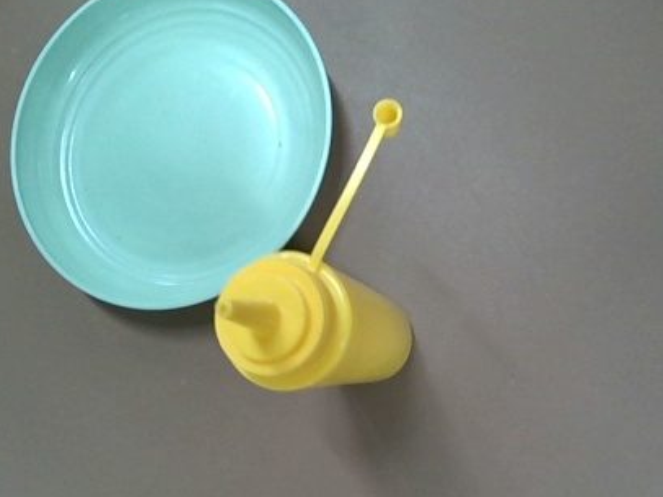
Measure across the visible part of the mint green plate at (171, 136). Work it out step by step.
Physical size ≈ 19.8 cm
Opposite edges: (32, 237), (307, 34)
Apparent size = √((307 − 32)² + (237 − 34)²) = 342 px
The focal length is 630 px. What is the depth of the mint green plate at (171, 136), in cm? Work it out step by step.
Depth = focal length × physical size ÷ apparent size = 630 × 19.8 ÷ 342 = 36.5 cm
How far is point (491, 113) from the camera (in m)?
0.346
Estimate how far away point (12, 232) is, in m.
0.400
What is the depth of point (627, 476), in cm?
31.7
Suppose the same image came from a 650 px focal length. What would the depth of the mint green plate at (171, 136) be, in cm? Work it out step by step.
Depth = focal length × physical size ÷ apparent size = 650 × 19.8 ÷ 342 = 37.6 cm
